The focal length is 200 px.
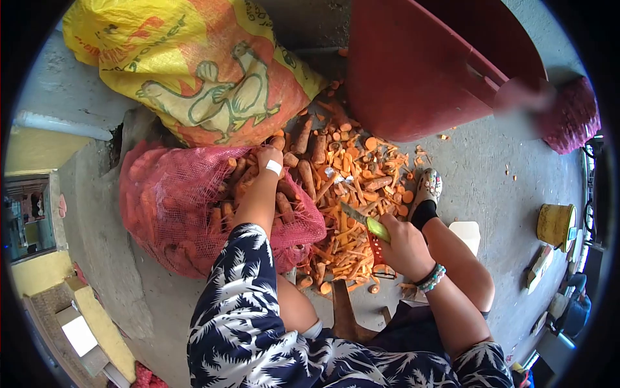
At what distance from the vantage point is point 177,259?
0.452m

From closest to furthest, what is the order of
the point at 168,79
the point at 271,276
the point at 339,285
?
the point at 271,276, the point at 168,79, the point at 339,285

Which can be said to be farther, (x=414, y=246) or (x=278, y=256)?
(x=278, y=256)

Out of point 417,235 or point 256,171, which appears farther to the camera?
point 256,171

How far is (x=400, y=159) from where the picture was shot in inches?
24.96

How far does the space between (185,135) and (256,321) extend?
0.519m

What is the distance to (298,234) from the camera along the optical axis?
492mm

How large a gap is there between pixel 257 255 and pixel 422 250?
0.772 feet

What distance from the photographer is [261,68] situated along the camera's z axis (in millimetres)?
386

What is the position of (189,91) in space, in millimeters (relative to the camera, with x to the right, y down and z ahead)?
(-289, -259, 371)

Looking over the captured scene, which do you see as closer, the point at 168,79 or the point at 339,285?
the point at 168,79

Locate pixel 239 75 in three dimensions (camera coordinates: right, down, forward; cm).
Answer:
(-16.4, -29.6, 39.6)

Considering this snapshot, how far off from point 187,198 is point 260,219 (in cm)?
26.3

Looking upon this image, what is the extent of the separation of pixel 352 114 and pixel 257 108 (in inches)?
13.55

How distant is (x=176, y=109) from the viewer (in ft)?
1.185

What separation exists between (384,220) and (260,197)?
8.74 inches

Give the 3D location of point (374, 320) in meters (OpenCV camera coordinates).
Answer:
(0.289, 0.530, 0.699)

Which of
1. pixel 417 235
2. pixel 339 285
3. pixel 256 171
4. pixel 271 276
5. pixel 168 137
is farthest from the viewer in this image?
pixel 168 137

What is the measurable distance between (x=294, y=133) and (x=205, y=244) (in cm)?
46.4

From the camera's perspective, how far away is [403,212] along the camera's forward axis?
0.639m

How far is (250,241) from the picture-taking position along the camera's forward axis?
0.263 m

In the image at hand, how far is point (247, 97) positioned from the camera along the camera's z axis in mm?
413

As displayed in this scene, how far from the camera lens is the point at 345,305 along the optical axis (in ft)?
1.808
